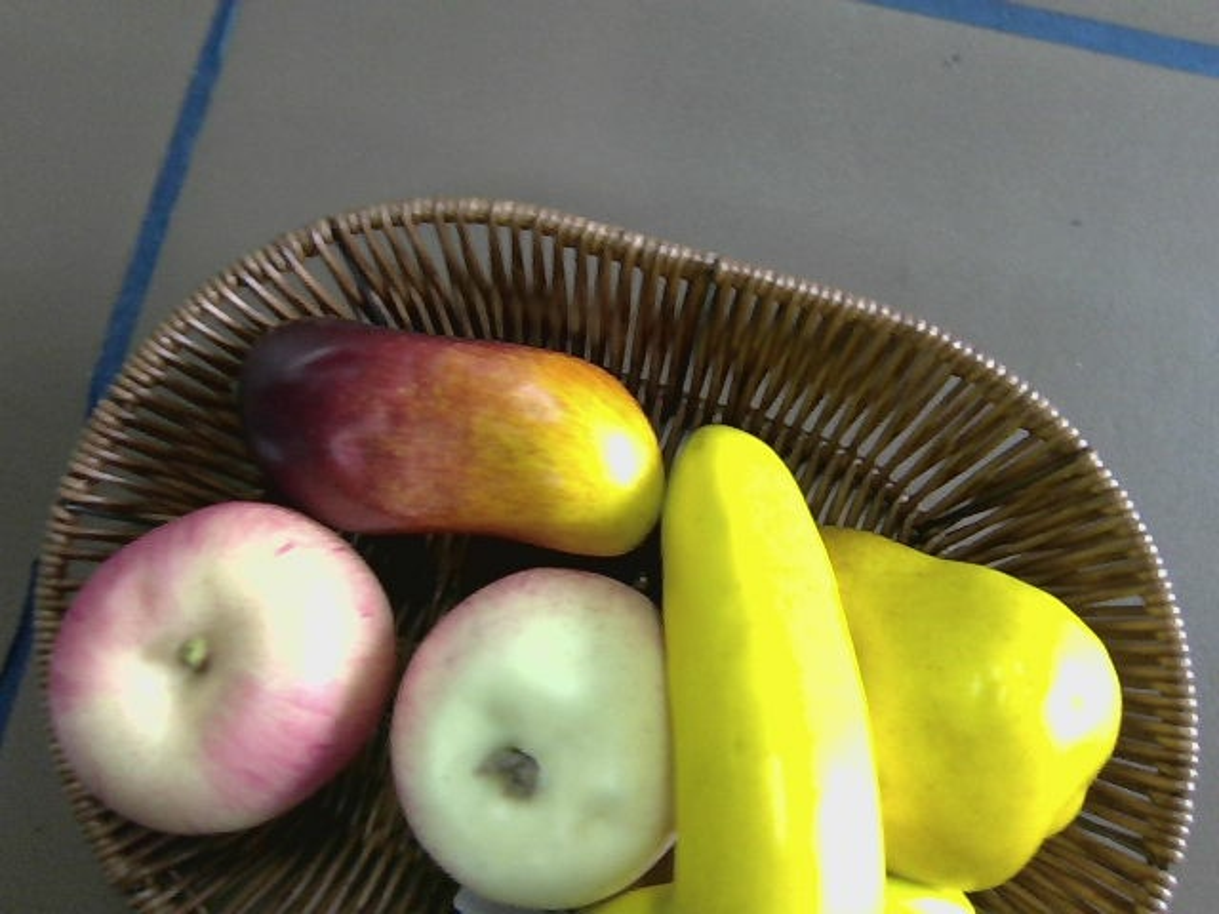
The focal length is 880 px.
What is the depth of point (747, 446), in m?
0.231
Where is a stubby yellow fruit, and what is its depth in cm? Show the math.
Location: (993, 690)
Edge pixels: (961, 563), (1022, 868)
Size in the image = sqrt((1022 - 961)^2 + (868 - 563)^2) = 311 px
Actual size ≈ 6.9 cm
Distance = focal length * actual size / size in the image = 880 * 6.9 / 311 = 19.5 cm
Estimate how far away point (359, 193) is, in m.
0.296
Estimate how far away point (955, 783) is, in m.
0.190
